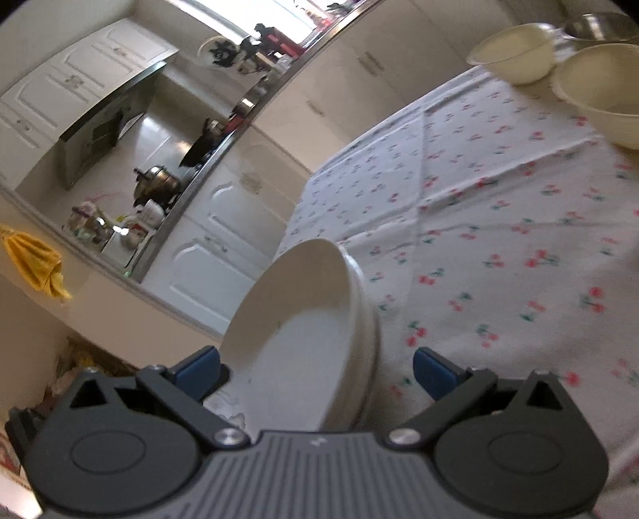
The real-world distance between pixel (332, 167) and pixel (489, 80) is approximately 0.265m.
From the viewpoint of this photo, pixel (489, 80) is 0.236m away.
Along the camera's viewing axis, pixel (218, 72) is 1.581m out.
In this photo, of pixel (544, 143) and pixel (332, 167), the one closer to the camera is pixel (544, 143).
